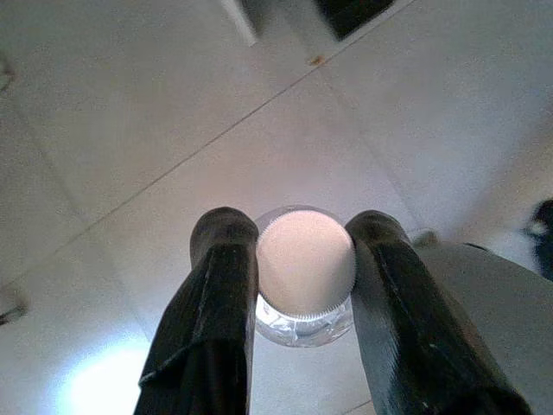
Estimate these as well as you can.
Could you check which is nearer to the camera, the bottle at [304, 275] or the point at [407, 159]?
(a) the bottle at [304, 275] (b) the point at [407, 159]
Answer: (a)
